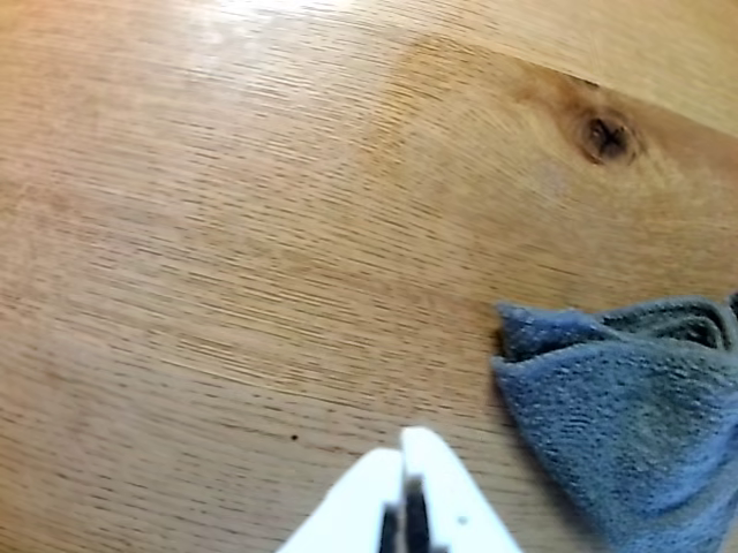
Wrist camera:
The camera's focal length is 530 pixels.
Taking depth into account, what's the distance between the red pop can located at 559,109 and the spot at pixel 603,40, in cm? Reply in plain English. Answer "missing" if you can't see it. missing
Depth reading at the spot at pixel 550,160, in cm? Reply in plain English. Around 13.5 cm.
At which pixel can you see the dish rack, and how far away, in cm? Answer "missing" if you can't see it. missing
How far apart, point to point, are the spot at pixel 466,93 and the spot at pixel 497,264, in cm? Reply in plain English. The distance is about 4.8 cm.
